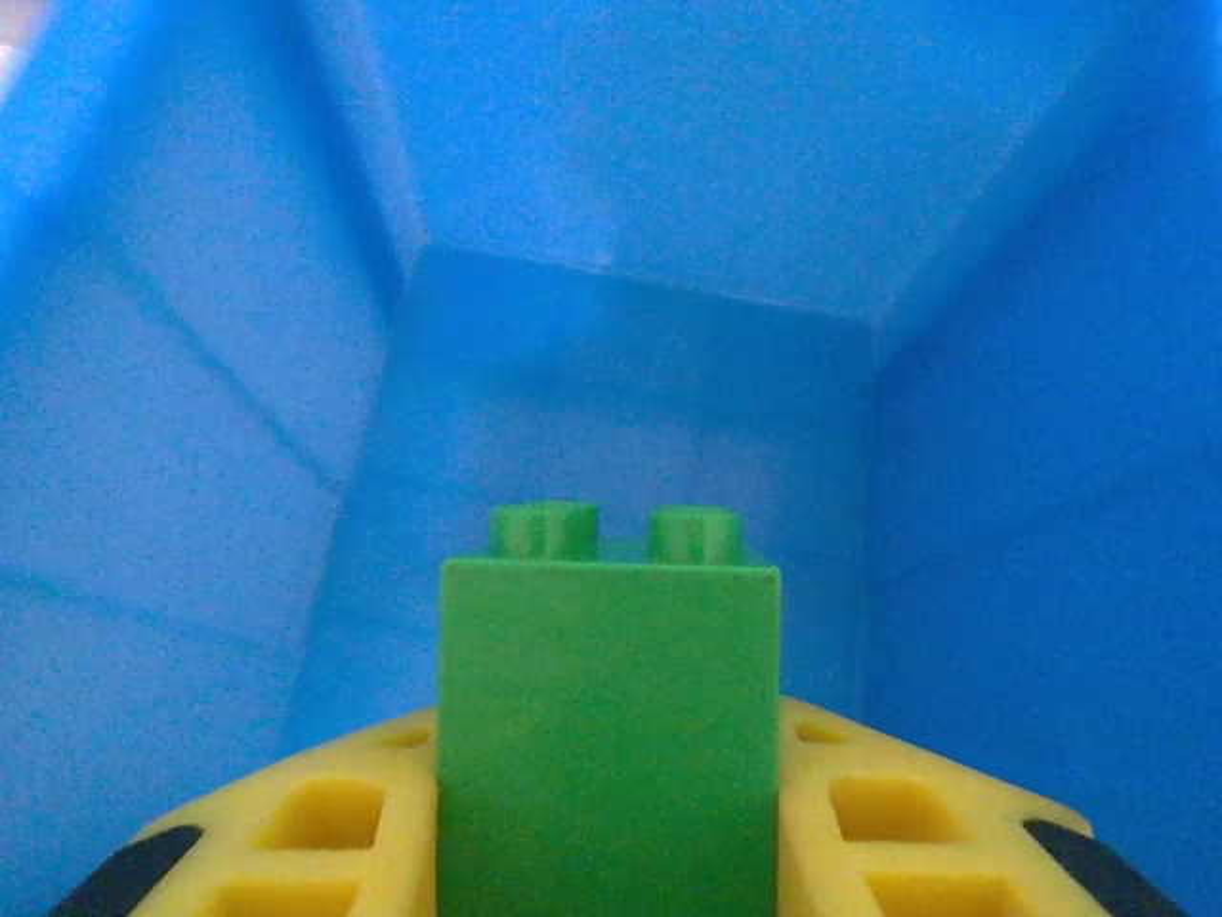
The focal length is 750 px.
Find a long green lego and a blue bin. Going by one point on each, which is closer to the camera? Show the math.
Long green lego: pixel (608, 740), depth ≈ 6.8 cm
Blue bin: pixel (354, 281), depth ≈ 15.7 cm
Comparison: 6.8 < 15.7
Closer to the camera: long green lego
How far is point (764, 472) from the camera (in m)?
0.19
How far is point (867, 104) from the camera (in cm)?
13.7
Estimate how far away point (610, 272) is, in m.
0.20
